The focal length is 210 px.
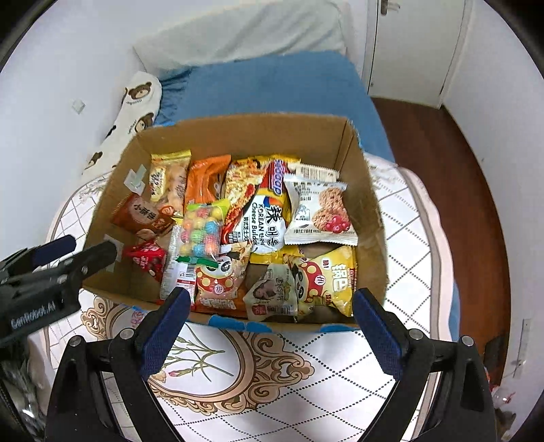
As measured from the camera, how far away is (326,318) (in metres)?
0.230

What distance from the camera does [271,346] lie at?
23.2cm

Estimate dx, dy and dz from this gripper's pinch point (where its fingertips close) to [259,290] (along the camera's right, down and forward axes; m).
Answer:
(-0.014, 0.031, 0.099)

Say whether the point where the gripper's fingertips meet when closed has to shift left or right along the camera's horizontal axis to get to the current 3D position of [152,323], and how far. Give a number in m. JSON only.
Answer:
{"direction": "left", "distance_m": 0.053}

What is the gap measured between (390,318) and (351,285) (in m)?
0.130

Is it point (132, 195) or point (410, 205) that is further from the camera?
point (410, 205)

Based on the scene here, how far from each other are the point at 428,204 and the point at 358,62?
1516 mm

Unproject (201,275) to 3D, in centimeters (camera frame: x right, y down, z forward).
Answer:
(-7.9, 5.2, 23.0)

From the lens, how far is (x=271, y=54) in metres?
1.055

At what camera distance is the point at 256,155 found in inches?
11.92

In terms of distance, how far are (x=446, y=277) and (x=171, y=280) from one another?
407 mm

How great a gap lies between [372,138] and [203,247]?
0.803 m

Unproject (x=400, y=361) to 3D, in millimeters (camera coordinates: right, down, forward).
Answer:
(50, 50, 57)

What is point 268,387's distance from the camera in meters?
0.213

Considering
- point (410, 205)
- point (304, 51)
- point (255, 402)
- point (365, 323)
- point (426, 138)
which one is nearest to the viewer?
point (365, 323)

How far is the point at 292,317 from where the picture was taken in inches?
8.78

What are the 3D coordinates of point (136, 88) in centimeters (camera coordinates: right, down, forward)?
(-86.8, -91.8, 91.8)

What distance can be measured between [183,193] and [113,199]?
0.374 ft

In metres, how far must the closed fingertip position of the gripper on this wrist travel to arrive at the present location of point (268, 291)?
0.100

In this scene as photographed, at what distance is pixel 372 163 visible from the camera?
0.359 meters

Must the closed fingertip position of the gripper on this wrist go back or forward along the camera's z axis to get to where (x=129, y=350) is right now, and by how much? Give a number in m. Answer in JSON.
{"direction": "back", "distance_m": 0.071}

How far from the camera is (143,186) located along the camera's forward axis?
0.994ft

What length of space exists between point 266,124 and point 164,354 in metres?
0.271

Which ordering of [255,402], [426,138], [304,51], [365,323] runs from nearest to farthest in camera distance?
[365,323]
[255,402]
[304,51]
[426,138]

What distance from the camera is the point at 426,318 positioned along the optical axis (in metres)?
0.216

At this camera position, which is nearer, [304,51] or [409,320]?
[409,320]

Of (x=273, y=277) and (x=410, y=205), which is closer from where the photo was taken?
(x=273, y=277)
